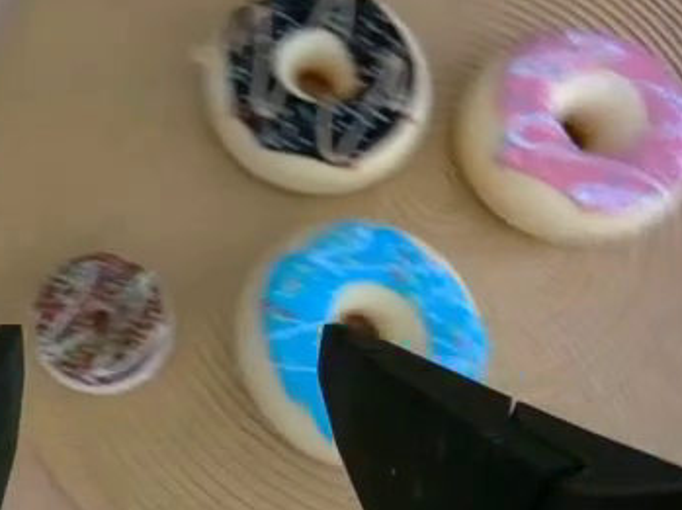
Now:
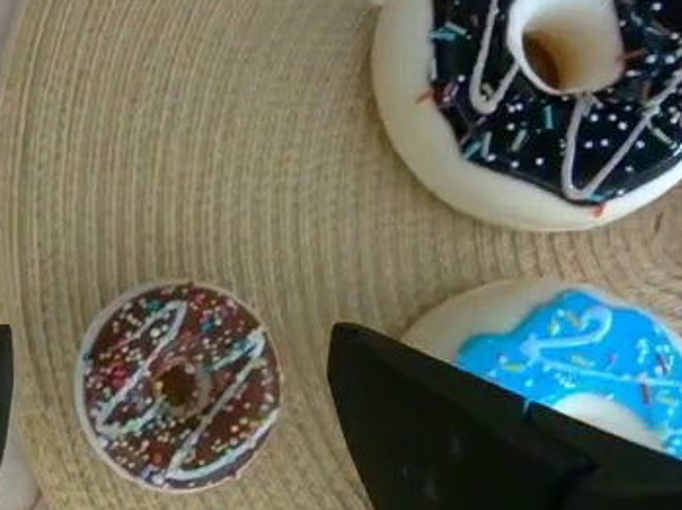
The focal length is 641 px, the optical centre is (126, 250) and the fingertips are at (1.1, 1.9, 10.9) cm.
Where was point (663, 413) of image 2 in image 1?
[410, 286]
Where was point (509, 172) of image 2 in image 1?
[290, 152]
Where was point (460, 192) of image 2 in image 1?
[267, 169]
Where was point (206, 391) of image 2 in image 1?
[117, 319]
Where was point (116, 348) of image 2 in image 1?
[52, 295]
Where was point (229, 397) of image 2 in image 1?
[131, 319]
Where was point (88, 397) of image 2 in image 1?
[37, 330]
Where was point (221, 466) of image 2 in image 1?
[132, 364]
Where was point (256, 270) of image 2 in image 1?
[143, 237]
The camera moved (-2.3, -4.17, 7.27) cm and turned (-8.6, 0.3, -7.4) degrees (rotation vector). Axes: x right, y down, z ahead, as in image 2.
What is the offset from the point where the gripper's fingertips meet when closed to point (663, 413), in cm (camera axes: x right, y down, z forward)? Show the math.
Same point in image 1: (410, 286)
Lens distortion: small
Without the rotation = (410, 286) rotated by (8.6, -0.3, 7.4) degrees = (405, 226)
Disparity in x = 405 - 663 = -258 px
Pixels from centre = 405 - 126 = 279 px
Depth = (focal length * move right - pixels from centre * move ahead) / disparity = (641 * (-2.3) - 279 * 7.27) / (-258) = (-1474.3 - 2028.33) / (-258) = -3502.63 / (-258) = 13.6 cm
Right of the camera ~ 11.6 cm
Down from the camera ~ 3.5 cm
From the fingertips = (right, down, depth) - fingertips = (11.6, 3.5, 13.6) - (1.1, 1.9, 10.9) = (10.5, 1.6, 2.7) cm
Would the fingertips close on that exact spot? no
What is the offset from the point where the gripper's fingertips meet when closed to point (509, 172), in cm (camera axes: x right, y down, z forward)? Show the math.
Same point in image 1: (290, 152)
Lens distortion: small
Without the rotation = (290, 152) rotated by (8.6, -0.3, 7.4) degrees = (310, 74)
Disparity in x = 310 - 509 = -199 px
Pixels from centre = 310 - 126 = 184 px
Depth = (focal length * move right - pixels from centre * move ahead) / disparity = (641 * (-2.3) - 184 * 7.27) / (-199) = (-1474.3 - 1337.68) / (-199) = -2811.98 / (-199) = 14.1 cm
Right of the camera = (x - centre x) * depth / focal length = (509 - 126) * 14.1 / 641 = 8.4 cm
Down from the camera = (y - centre y) * depth / focal length = (172 - 250) * 14.1 / 641 = -1.7 cm
From the fingertips = (right, down, depth) - fingertips = (8.4, -1.7, 14.1) - (1.1, 1.9, 10.9) = (7.3, -3.6, 3.2) cm
Would the fingertips close on that exact spot? no
